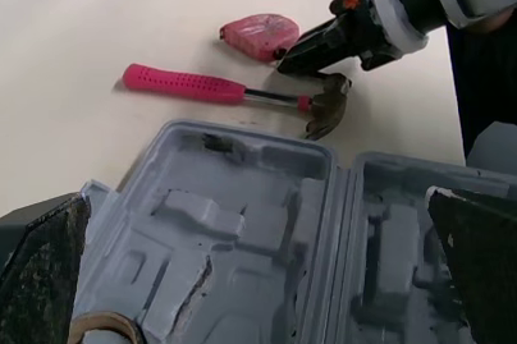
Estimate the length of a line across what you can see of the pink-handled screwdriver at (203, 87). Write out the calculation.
True span ≈ 15.3 cm
Edges: (123, 75), (312, 104)
Apparent span = √((312 − 123)² + (104 − 75)²) = 191 px
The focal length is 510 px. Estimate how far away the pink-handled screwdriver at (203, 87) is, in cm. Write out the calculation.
Distance from the camera = focal length × true span ÷ apparent span = 510 × 15.3 ÷ 191 = 40.9 cm
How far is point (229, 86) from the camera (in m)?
0.39
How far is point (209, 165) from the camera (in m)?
0.33
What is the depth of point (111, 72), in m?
0.43
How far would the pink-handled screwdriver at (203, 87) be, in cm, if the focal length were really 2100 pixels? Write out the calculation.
Distance from the camera = focal length × true span ÷ apparent span = 2100 × 15.3 ÷ 191 = 168.2 cm
